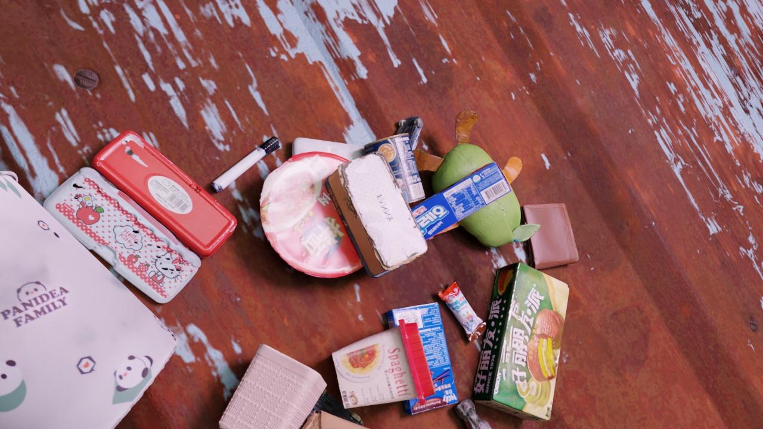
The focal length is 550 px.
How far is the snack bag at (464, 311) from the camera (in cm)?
90.6
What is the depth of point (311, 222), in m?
0.788
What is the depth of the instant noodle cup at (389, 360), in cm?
76.8
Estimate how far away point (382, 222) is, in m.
0.765
